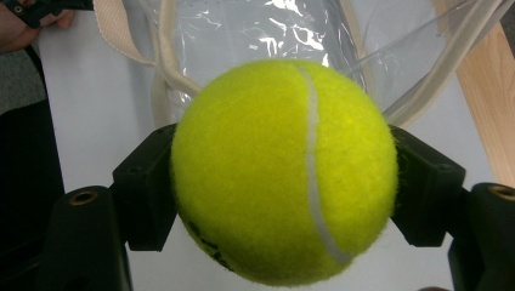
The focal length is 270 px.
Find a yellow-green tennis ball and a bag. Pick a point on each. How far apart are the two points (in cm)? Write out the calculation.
Yellow-green tennis ball: pixel (284, 164), depth ≈ 6.2 cm
Bag: pixel (396, 44), depth ≈ 33.2 cm
Gap in the image plane ≈ 21.5 cm
Depth gap = 33.2 - 6.2 = 27.0 cm
Distance = sqrt(gap in the image plane^2 + depth gap^2) = sqrt(21.5^2 + 27.0^2) = 34.5 cm
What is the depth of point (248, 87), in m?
0.072
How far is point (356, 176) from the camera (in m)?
0.064
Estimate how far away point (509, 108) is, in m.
0.333
